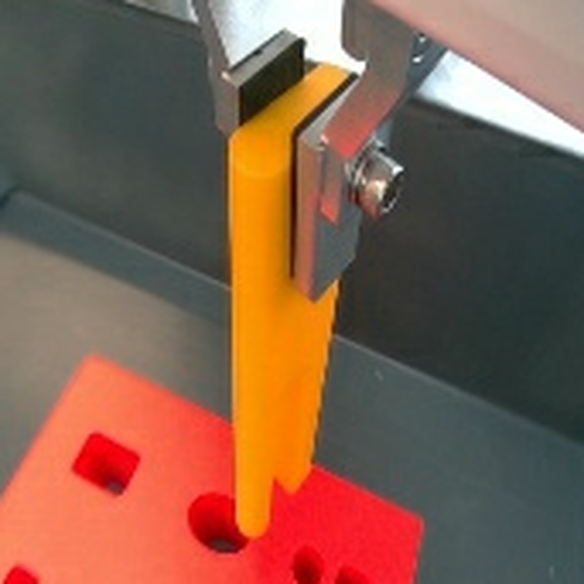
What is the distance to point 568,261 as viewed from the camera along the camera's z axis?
35.4 cm

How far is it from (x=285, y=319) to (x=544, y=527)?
0.294 meters

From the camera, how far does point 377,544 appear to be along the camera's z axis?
0.976 ft

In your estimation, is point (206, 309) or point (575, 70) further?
point (206, 309)

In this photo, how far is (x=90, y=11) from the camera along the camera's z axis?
390 mm

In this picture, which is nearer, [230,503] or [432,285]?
[230,503]

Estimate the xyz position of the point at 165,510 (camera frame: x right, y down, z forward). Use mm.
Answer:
(-73, 94, 296)

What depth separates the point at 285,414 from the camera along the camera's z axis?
0.198 m

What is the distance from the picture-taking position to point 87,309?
1.421ft

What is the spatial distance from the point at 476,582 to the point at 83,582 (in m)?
0.243

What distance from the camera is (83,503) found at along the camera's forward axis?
29.4 cm

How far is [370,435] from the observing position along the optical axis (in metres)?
0.393

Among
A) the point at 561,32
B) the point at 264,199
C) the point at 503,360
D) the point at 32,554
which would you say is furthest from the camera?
the point at 503,360

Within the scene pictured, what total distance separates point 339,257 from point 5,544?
0.800 ft

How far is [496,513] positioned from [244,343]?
11.04 inches

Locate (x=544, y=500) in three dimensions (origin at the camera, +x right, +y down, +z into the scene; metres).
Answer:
(0.178, 0.111, 0.376)

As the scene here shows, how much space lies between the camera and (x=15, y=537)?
0.919ft

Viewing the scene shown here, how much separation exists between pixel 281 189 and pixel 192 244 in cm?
33.7

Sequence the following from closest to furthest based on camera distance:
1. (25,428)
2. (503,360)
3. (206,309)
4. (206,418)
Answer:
(206,418) → (25,428) → (503,360) → (206,309)

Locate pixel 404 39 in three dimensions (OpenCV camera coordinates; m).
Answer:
(0.020, -0.034, 0.100)

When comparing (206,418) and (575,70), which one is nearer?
(575,70)

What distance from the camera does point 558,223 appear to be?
348 mm

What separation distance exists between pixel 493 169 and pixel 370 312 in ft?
0.396
